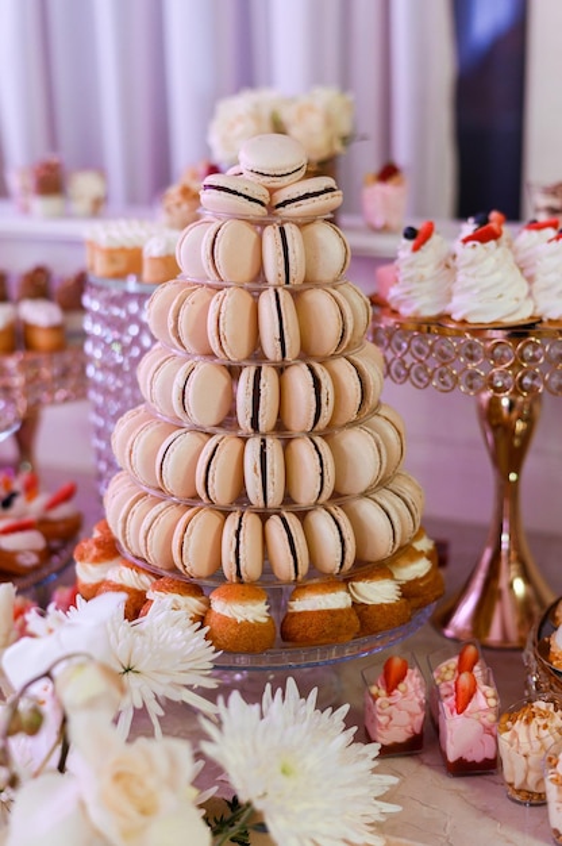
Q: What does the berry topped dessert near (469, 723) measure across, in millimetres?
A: 37 mm.
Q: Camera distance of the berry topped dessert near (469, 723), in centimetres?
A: 115.7 cm.
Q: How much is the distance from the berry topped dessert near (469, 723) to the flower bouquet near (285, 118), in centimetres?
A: 57.6 cm.
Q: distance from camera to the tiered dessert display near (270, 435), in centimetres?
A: 112.3 cm.
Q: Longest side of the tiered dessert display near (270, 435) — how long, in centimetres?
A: 33.4 cm.
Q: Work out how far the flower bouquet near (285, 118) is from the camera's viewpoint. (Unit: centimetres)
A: 149.2 cm.
